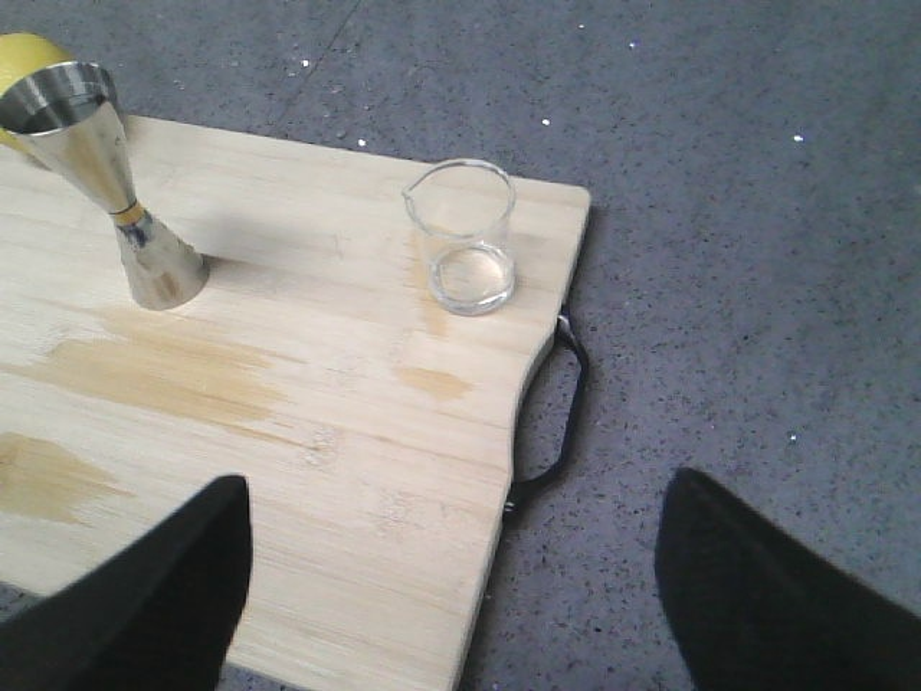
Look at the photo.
forward gap from the fingertips along the approach axis to the wooden board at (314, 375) = 203 mm
fingertips to the black handle = 183 mm
fingertips → the lemon = 413 mm
lateral correction for the wooden board = 69 mm left
